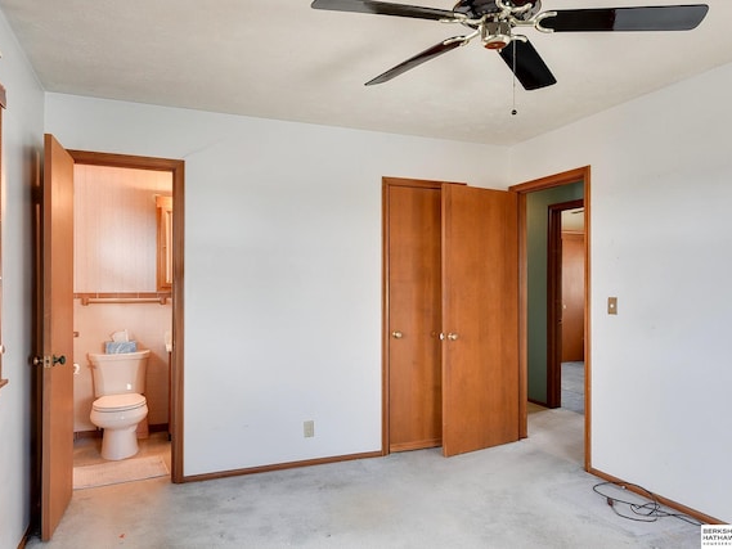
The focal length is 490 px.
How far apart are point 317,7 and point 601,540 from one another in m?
2.65

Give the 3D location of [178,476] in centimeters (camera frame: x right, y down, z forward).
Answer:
(-119, 128, 312)

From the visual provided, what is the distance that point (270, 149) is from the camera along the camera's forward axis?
3.37 meters

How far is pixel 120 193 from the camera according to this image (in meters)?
4.13

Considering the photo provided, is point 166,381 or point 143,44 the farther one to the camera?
point 166,381

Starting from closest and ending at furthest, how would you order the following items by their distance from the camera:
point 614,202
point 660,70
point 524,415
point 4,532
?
point 4,532 < point 660,70 < point 614,202 < point 524,415

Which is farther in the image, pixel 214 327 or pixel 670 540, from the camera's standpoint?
pixel 214 327

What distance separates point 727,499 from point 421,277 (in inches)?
89.5

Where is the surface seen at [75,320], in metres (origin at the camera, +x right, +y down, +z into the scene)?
(-2.39, 0.38, 4.08)

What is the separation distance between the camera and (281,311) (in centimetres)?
338

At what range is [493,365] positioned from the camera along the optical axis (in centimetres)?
377

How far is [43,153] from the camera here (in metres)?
2.79

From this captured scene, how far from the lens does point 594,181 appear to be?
323 cm

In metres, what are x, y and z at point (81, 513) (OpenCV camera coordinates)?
(-1.56, 1.32, 2.73)

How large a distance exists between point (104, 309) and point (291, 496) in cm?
235

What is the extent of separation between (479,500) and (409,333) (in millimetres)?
1317

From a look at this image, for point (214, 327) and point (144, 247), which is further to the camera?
point (144, 247)

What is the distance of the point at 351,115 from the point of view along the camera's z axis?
3.29m

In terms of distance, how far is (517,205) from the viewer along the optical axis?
157 inches

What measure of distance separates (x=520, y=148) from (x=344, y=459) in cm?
282

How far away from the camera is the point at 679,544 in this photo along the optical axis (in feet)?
7.57

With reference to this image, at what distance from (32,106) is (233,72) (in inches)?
42.1

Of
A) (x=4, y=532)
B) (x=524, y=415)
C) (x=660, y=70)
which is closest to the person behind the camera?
(x=4, y=532)
